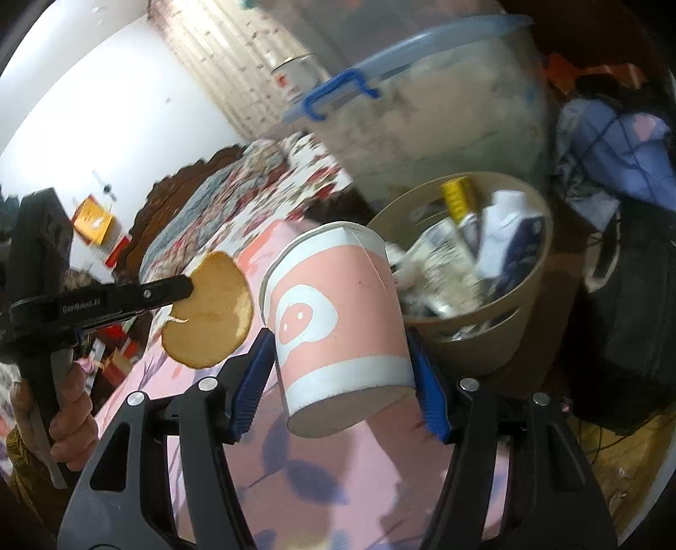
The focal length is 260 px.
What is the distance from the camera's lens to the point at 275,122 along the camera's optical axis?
5.422 feet

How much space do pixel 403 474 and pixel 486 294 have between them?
154mm

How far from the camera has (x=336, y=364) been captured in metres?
0.083

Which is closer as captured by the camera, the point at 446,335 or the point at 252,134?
the point at 446,335

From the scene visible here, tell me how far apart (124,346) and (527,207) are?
2402 mm

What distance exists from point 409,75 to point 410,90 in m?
0.023

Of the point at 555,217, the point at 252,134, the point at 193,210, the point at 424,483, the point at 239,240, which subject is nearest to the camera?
the point at 424,483

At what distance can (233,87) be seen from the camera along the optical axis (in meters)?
1.586

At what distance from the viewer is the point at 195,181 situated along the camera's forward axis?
6.724 ft

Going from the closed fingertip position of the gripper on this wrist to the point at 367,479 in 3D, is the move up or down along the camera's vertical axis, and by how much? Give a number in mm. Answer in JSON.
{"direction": "down", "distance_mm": 78}

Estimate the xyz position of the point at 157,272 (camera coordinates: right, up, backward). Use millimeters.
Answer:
(-1062, 3, -1284)

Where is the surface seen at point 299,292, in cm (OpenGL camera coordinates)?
(-1.6, -0.8, -10.8)

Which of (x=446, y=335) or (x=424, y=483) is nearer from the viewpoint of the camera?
(x=424, y=483)

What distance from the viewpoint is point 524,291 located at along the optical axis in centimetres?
16.1

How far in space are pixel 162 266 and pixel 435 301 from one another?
1.577m

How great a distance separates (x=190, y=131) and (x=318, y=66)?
229.7 cm

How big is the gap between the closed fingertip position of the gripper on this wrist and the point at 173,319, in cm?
12.6

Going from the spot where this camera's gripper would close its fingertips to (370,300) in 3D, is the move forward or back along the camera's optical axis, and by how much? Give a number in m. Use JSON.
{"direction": "back", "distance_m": 0.028}

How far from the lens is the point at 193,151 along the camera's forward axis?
202.4cm

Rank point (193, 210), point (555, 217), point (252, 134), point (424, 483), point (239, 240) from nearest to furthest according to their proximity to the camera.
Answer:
point (424, 483), point (555, 217), point (239, 240), point (193, 210), point (252, 134)

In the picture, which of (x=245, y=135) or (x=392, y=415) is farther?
(x=245, y=135)

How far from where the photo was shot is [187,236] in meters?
1.545

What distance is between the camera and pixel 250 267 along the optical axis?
0.461m

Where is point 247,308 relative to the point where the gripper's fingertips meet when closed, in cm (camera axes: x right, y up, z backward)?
(-7.0, 1.0, -6.1)

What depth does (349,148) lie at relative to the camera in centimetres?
45.7

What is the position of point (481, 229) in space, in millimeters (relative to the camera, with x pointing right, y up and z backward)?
(136, 40, -217)

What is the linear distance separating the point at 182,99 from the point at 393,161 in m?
2.595
